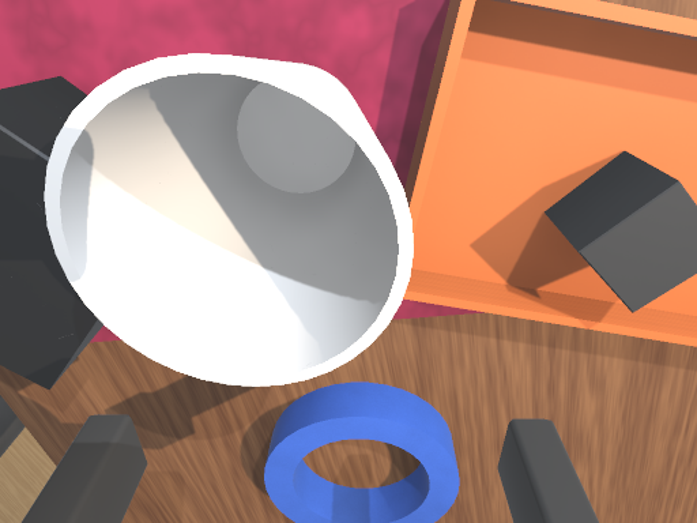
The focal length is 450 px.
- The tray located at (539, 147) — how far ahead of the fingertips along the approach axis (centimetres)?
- That'd be 9.1 cm.
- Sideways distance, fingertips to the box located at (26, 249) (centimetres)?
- My estimate is 10.2 cm to the left.
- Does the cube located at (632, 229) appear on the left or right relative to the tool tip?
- Right, no doubt.
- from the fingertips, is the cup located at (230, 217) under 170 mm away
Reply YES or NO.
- YES
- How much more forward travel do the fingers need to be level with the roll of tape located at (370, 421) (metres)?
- Still 0.070 m.
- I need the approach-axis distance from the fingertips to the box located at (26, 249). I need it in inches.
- Around 1.9 in forward.
